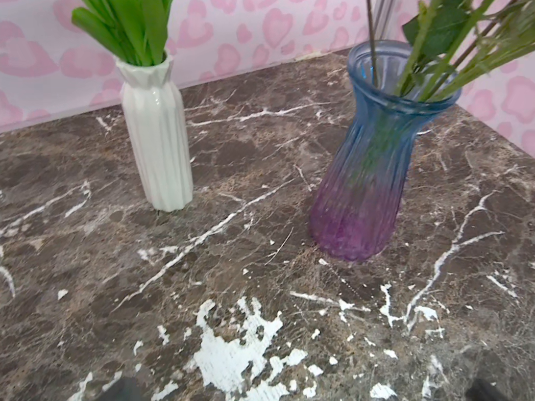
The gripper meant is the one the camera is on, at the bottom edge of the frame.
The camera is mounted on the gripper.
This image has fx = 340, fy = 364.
Operator: Distance between end-effector fingertips and the purple vase located at column 358, row 195 (cm)?
Robot: 27.5 cm.
Operator: Determine whether the white vase located at column 150, row 93 is within 20 cm of the end-effector fingertips. (yes/no)
Robot: No.
